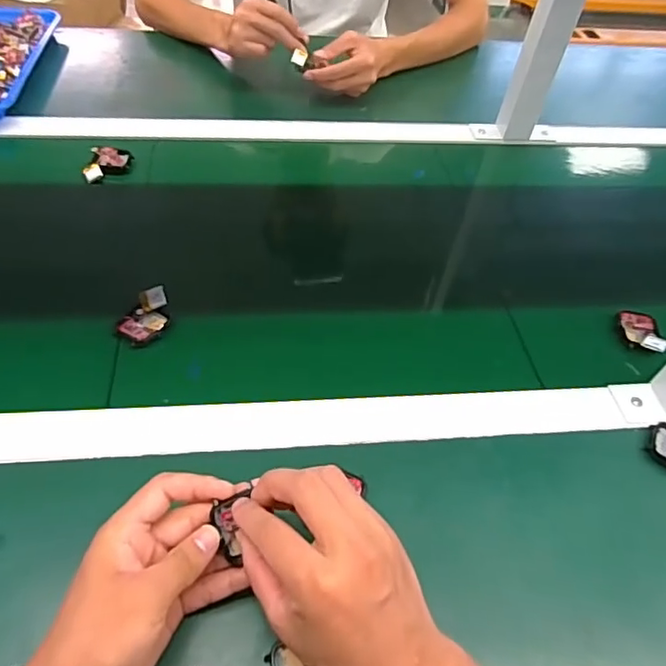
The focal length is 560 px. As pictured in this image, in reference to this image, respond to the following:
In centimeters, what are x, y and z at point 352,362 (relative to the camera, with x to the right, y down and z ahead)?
(2.1, 2.8, 62.9)

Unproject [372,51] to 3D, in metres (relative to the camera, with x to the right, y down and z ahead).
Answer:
(0.054, -0.396, 0.742)

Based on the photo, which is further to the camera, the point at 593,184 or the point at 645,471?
the point at 593,184

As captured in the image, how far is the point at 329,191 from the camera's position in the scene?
109.2 centimetres

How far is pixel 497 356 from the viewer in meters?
0.552

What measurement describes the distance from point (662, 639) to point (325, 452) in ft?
0.828

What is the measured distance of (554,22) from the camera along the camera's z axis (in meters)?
0.623

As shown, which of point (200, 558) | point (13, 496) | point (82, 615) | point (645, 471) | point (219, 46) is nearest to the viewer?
point (82, 615)

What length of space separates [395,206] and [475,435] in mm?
716

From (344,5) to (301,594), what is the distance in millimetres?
928

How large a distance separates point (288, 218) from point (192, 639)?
84.6cm

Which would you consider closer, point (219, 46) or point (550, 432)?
point (550, 432)

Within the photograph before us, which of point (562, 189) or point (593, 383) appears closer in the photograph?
point (593, 383)

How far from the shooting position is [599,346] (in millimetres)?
552

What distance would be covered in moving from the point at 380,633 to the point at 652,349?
15.09 inches

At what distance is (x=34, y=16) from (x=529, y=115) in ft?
2.458

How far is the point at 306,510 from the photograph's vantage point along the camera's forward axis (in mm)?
307

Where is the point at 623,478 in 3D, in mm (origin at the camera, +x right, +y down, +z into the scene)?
(225, 109, 453)

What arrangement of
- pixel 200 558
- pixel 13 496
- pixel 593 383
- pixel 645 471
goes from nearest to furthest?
pixel 200 558 → pixel 13 496 → pixel 645 471 → pixel 593 383

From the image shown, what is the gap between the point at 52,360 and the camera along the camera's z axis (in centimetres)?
52.5

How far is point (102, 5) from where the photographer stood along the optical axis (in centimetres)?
188.7

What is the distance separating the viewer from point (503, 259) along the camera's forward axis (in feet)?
2.977

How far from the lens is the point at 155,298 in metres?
0.507
